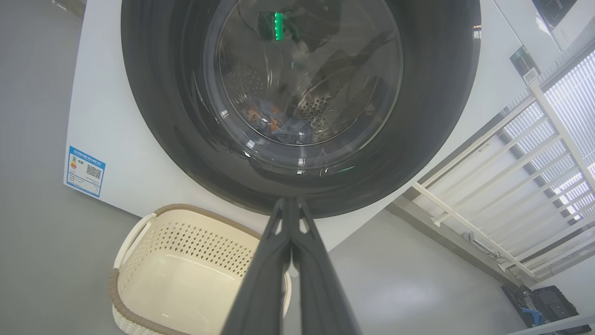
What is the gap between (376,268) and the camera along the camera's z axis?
937 millimetres

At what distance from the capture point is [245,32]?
1.074ft

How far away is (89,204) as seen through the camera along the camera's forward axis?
46.0 cm

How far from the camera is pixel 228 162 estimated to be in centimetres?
37.7

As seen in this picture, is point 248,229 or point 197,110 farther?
point 248,229

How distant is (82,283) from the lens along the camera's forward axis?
1.200ft

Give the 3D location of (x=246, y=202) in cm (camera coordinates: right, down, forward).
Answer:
(-9.2, 7.1, 40.2)

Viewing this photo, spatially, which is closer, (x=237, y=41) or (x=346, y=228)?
(x=237, y=41)

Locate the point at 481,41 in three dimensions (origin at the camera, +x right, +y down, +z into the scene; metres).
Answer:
(0.253, -0.169, 0.298)

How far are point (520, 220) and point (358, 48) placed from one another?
2131mm

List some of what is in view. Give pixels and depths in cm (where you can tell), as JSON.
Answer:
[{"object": "white railing", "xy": [534, 186], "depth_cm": 144.9}, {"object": "perforated drum", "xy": [315, 109]}]

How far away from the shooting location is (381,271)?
37.06 inches

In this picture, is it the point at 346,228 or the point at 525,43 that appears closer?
the point at 525,43

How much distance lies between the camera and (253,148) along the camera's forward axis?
1.326 ft

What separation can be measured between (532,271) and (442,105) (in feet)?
7.14

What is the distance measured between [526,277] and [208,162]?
2.37m

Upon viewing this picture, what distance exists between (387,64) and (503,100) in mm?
203

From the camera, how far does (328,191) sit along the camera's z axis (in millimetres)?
401
